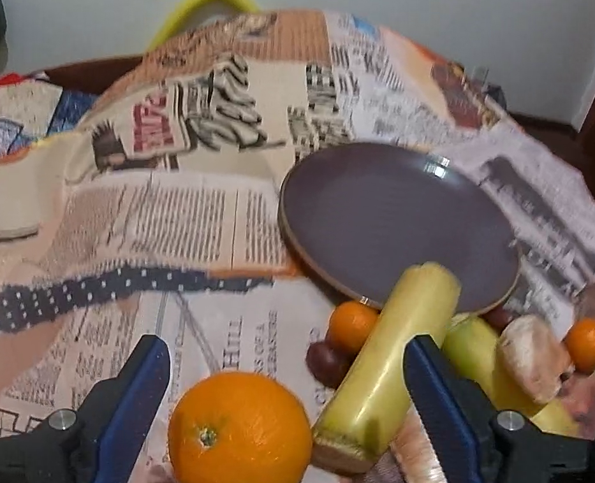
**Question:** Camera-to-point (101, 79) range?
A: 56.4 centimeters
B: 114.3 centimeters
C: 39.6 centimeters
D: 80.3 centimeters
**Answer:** D

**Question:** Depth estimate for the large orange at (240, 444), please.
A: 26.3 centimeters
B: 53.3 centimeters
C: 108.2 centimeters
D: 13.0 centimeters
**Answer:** D

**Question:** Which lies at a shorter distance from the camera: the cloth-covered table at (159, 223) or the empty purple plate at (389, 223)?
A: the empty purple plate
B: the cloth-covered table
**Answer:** B

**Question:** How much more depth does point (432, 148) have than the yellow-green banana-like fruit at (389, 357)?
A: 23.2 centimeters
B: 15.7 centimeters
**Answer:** A

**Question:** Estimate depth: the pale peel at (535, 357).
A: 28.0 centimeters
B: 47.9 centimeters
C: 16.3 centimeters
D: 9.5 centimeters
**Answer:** C

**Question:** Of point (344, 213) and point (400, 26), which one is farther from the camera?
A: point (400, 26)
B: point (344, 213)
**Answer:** A

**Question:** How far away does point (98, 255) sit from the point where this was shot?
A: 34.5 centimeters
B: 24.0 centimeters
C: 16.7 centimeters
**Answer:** B

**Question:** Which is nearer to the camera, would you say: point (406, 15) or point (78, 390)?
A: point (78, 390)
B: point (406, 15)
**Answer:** A

